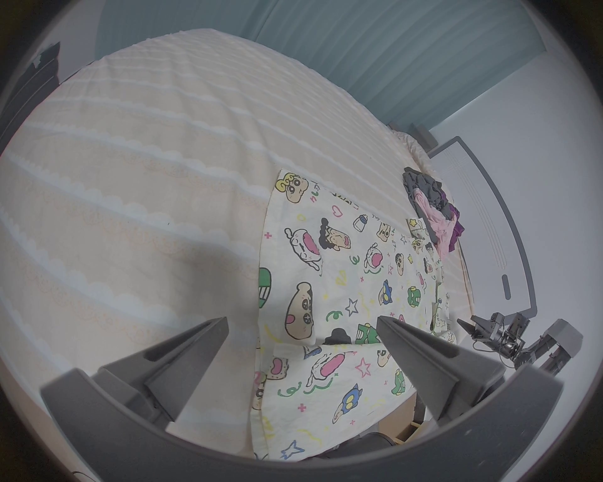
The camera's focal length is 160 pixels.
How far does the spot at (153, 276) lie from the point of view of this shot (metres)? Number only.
0.104
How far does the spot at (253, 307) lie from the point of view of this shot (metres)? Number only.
0.136
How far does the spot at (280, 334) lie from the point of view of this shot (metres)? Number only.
0.135
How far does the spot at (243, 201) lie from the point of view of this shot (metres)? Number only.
0.172
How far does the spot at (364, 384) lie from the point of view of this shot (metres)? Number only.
0.152
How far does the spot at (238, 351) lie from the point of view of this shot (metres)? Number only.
0.115
